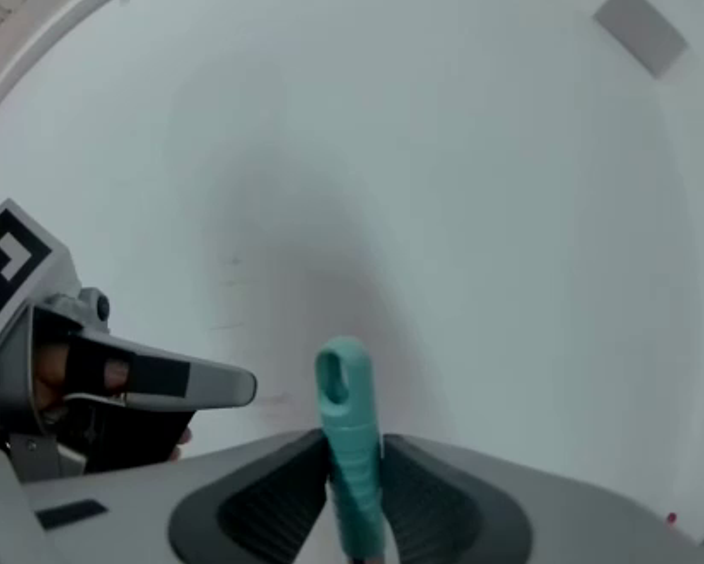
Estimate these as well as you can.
I want to know how far the spot at pixel (527, 130) is from the spot at pixel (188, 176).
a: 114 millimetres
b: 1154 millimetres
c: 246 millimetres
d: 533 millimetres
Answer: d
So how far is the spot at pixel (441, 325) from the spot at pixel (368, 475)?
a: 268 millimetres
b: 154 millimetres
c: 465 millimetres
Answer: a
What is the distance between the camera and the spot at pixel (527, 130)?
a: 332 millimetres
b: 200 millimetres
Answer: a
I'd like the distance from the camera to the spot at pixel (457, 279).
a: 333 millimetres
b: 192 millimetres
Answer: a
Please estimate how far the spot at pixel (481, 315) lies from the spot at pixel (457, 279).
a: 159 millimetres
b: 98 millimetres
c: 61 millimetres
Answer: c
